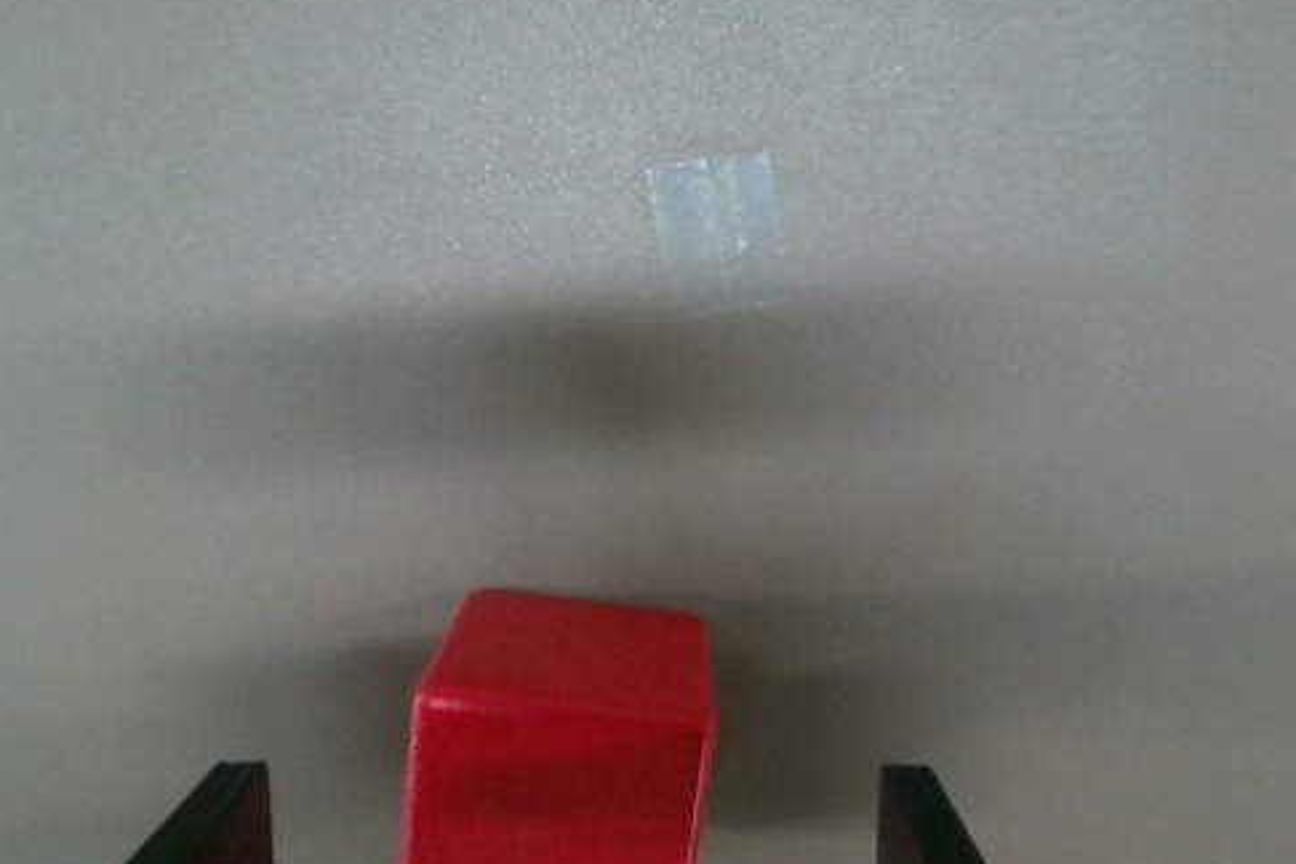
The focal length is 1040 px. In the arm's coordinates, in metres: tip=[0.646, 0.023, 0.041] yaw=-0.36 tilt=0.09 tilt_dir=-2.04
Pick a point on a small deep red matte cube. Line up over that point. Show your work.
Small deep red matte cube: pixel (566, 718)
Going straight down, the gripper lands at: (579, 776)
Gap right in the image ~ -0.003 m
Gap up in the image ~ 0.010 m
Image right, in the arm's axes = (cos(yaw), sin(yaw)) = (cos(-0.36), sin(-0.36)) = (0.936, -0.352)
Image up, in the arm's axes = (-sin(yaw), cos(yaw)) = (0.352, 0.936)
Move = gap right * image right + gap up * image up = -0.003 * (0.936, -0.352) + 0.010 * (0.352, 0.936) = (0.001, 0.010) m
Goal = tip + move = (0.646, 0.023) + (0.001, 0.010) = (0.647, 0.033) m
Length of the move = sqrt(0.001**2 + 0.010**2) = 0.010 m
Lined up before moving (within 0.02 m)? 0.010 < 0.02, so yes
